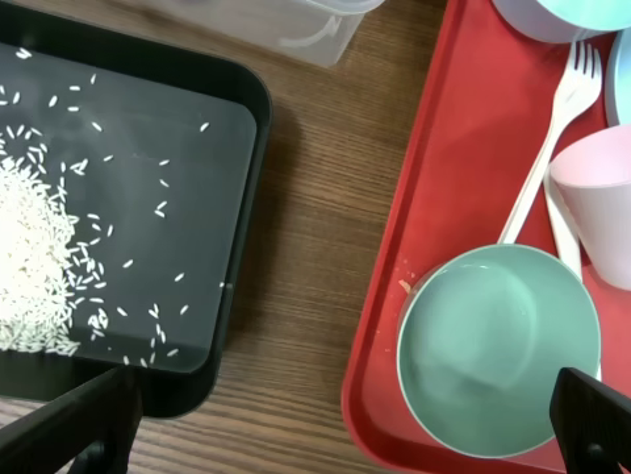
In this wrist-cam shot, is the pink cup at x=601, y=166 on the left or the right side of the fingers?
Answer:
Right.
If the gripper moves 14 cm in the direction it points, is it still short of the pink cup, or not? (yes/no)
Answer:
Yes.
